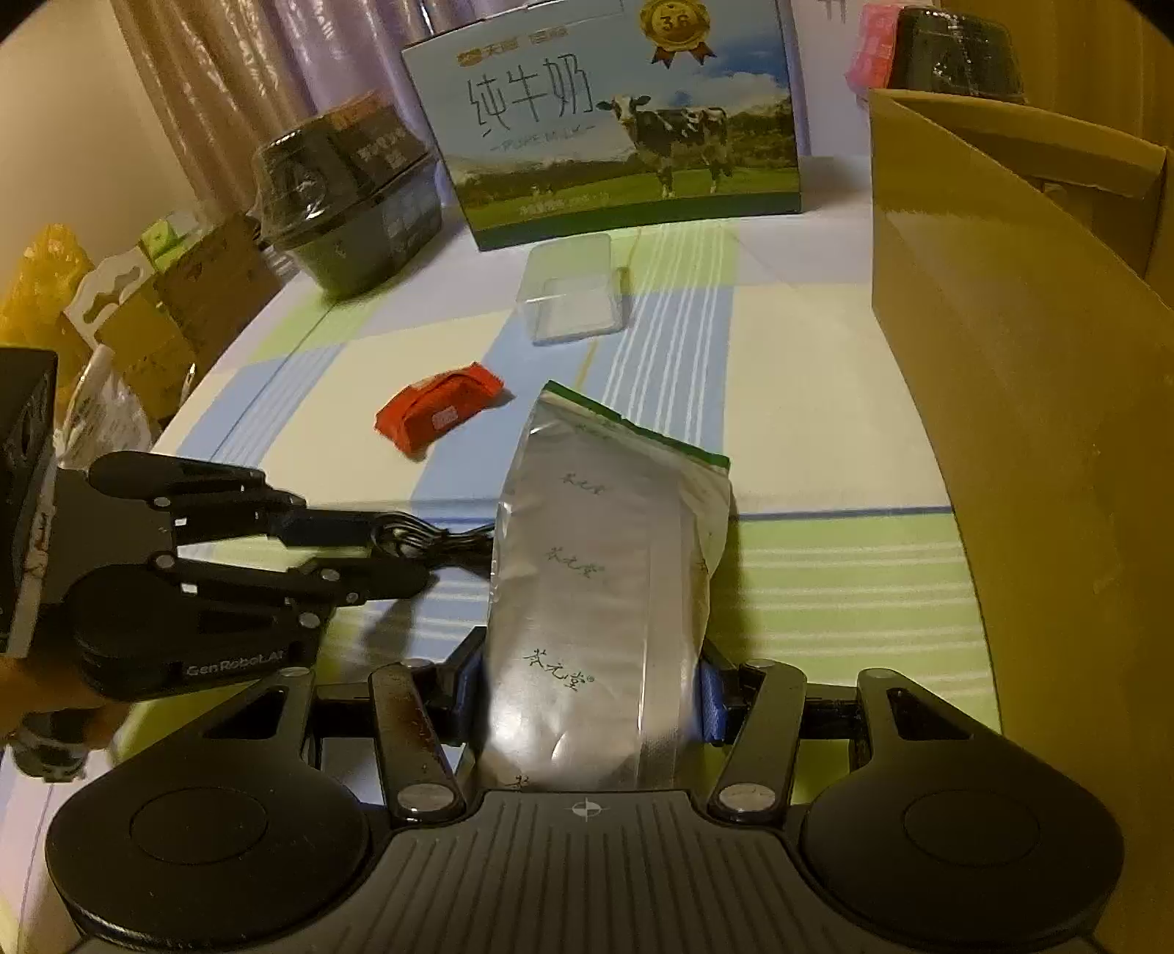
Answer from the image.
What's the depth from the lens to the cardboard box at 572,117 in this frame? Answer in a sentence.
The cardboard box at 572,117 appears at a camera distance of 32.5 centimeters.
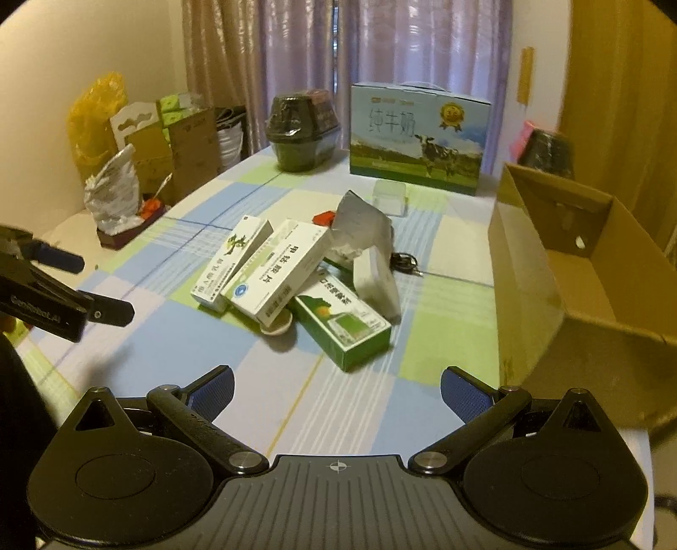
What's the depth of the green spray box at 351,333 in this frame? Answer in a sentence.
The green spray box at 351,333 appears at a camera distance of 28.7 centimeters.
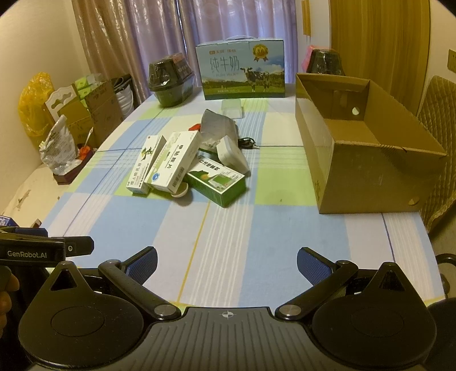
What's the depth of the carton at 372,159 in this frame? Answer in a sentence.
The carton at 372,159 appears at a camera distance of 22.1 centimeters.
